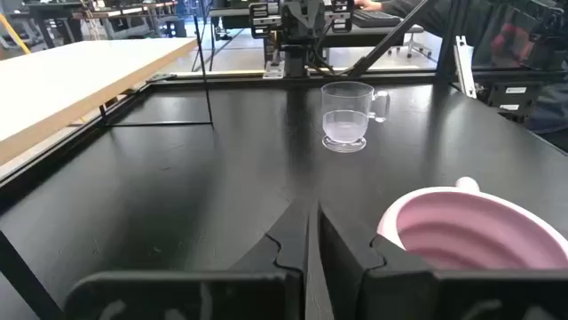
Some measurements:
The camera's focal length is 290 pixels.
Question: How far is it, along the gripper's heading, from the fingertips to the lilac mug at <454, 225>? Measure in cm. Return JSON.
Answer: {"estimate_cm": 4.7}

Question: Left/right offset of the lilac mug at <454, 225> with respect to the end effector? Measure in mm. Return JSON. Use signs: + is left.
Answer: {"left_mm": -87}

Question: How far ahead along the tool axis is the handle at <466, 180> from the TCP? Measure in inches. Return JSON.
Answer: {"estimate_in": 3.2}

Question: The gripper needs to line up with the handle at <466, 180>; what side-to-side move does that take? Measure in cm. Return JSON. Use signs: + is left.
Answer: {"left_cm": -11.2}

